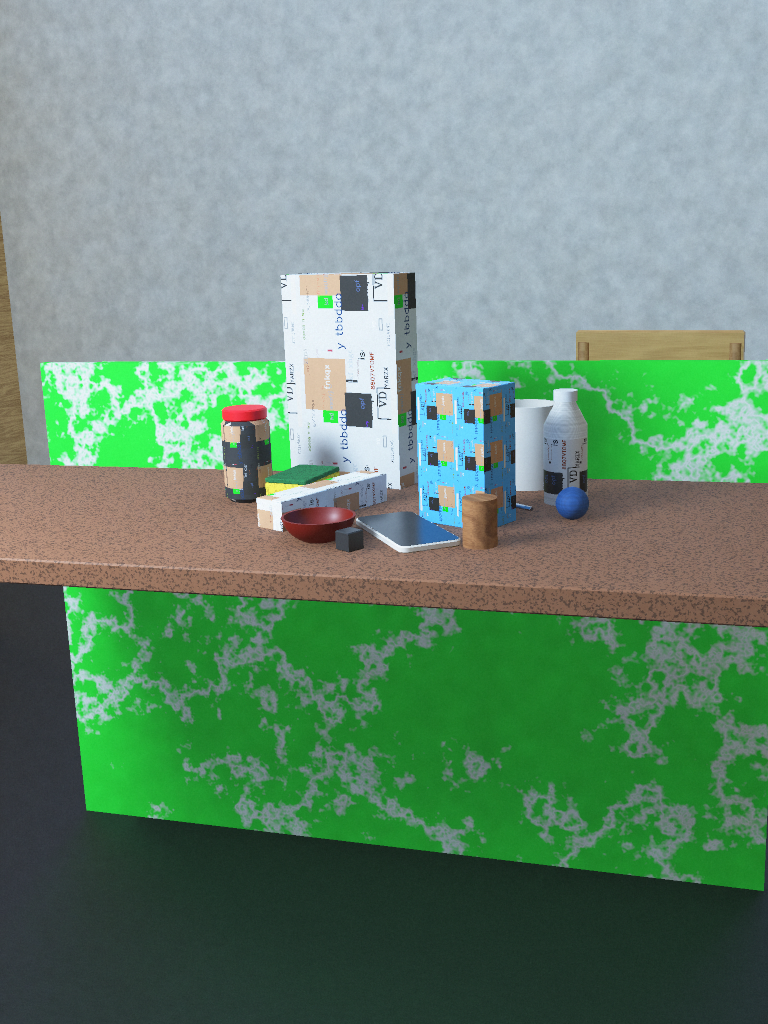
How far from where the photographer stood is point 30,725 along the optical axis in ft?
9.22

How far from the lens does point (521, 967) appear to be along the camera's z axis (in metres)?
1.83

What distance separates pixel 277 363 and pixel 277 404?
0.235 feet

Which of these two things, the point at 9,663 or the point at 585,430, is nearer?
the point at 585,430

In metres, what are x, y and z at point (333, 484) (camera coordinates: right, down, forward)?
(-0.064, -0.035, 1.485)

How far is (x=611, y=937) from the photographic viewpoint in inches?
74.71

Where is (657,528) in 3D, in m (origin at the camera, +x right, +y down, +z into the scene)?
(0.317, 0.019, 1.364)

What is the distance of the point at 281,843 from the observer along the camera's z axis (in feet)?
7.30

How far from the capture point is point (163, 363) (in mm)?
2100

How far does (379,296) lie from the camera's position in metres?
1.56

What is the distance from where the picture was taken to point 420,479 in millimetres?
1425

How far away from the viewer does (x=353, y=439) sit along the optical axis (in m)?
1.64

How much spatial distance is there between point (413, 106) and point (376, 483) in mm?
3284

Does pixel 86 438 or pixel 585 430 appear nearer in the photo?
pixel 585 430

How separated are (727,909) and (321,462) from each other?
102.9 centimetres

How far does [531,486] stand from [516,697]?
0.60 m

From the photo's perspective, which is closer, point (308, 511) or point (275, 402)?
point (308, 511)

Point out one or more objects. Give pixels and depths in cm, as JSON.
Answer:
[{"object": "phone", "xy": [407, 532], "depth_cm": 135.4}, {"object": "ball", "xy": [572, 503], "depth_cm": 139.6}]
